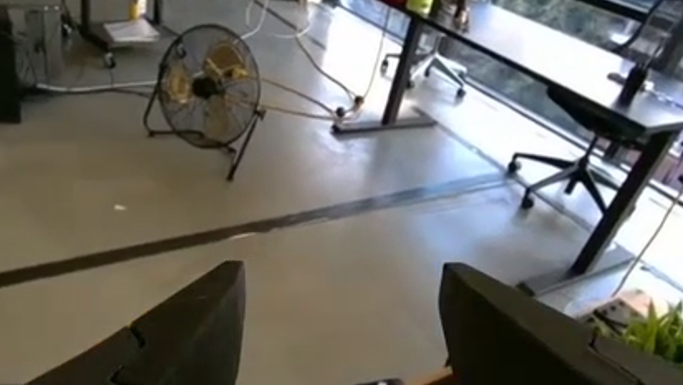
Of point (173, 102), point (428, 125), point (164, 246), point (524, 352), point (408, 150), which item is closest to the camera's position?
point (524, 352)

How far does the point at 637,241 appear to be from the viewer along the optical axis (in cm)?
278.4

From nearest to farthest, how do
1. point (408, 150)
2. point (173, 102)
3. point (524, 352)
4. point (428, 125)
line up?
point (524, 352)
point (173, 102)
point (408, 150)
point (428, 125)

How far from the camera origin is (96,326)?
161.2 centimetres

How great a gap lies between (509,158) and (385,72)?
3.877 ft

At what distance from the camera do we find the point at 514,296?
0.298 ft

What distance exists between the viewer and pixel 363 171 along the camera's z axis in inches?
113.70

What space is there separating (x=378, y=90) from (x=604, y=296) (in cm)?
208.4

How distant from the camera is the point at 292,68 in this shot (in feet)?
12.767

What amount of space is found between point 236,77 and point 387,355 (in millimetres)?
1410

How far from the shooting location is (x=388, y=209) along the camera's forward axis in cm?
261.5

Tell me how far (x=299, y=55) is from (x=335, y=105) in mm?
863

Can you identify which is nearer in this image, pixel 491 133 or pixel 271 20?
pixel 491 133

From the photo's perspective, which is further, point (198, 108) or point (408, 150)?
point (408, 150)

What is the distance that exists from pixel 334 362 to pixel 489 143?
222.5 cm

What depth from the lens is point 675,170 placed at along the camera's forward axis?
234.1 centimetres

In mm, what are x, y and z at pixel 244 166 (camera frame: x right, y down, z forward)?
(-488, -128, 2641)

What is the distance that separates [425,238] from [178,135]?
135.1 centimetres

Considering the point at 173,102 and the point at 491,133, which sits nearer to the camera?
the point at 173,102

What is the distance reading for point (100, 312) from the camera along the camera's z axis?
65.33 inches

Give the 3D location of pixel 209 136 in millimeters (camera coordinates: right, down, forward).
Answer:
(-652, -273, 2591)

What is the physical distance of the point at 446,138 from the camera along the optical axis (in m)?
3.485

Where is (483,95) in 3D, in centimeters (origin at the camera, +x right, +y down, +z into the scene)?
(109.6, -76.1, 431.6)
